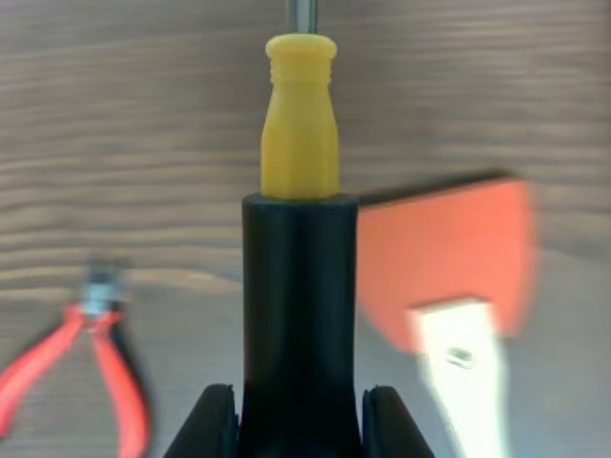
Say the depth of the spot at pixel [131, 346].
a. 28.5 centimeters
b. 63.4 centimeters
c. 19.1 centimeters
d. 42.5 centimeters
a. 28.5 centimeters

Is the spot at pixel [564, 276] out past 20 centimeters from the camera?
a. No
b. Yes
b. Yes

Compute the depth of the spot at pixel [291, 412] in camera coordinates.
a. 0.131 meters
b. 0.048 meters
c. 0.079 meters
c. 0.079 meters

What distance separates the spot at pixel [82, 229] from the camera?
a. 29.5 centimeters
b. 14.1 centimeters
a. 29.5 centimeters

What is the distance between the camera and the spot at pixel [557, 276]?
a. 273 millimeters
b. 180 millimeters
a. 273 millimeters

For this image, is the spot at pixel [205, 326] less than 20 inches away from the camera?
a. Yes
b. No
a. Yes

